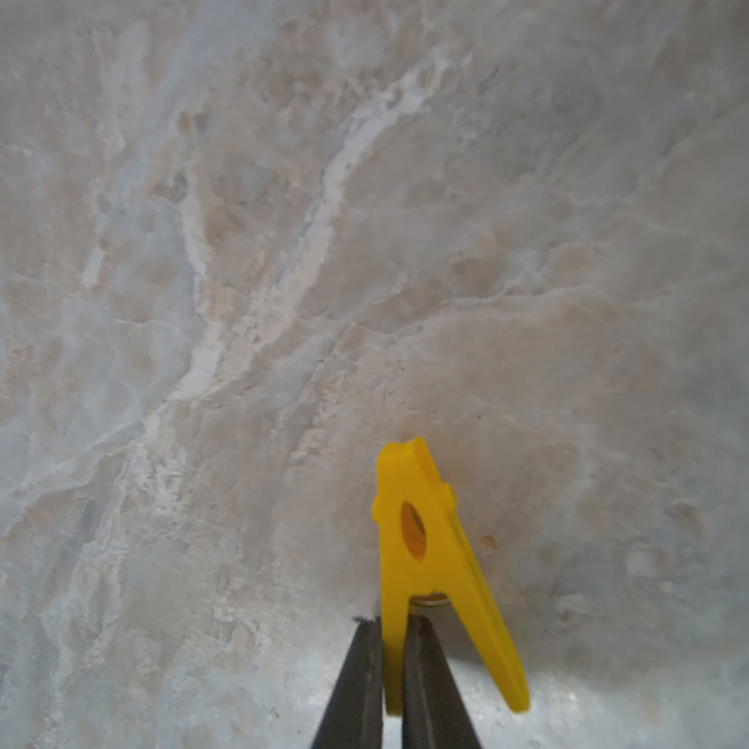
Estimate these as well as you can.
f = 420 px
- From the end effector's own viewpoint, up or down to point at the yellow clothespin at (x=427, y=570)?
= up
